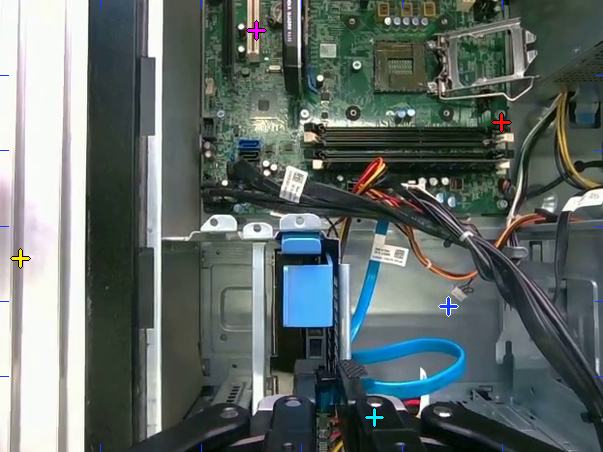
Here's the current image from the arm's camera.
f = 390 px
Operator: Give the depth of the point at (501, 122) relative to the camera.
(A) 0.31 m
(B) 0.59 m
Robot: A
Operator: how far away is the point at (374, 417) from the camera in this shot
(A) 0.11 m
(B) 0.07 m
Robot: A
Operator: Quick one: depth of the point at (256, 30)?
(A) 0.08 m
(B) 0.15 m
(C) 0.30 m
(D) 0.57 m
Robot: C
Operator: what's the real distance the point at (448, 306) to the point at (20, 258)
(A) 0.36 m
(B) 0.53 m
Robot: A
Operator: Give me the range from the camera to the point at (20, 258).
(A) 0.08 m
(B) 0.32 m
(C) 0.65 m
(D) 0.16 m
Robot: B
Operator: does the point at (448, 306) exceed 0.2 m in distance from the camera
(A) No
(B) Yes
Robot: B
